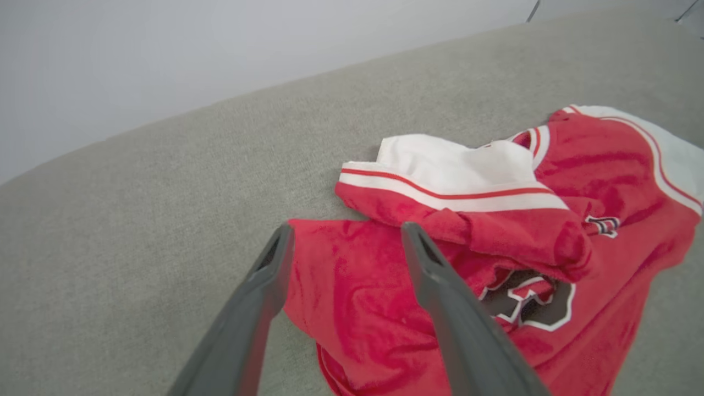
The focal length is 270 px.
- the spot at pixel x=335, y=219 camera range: 23 centimetres.
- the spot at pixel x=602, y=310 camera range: 17 centimetres.
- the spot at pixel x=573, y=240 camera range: 15 centimetres.
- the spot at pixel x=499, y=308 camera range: 17 centimetres.
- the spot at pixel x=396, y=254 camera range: 20 centimetres.
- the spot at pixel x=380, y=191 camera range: 20 centimetres.
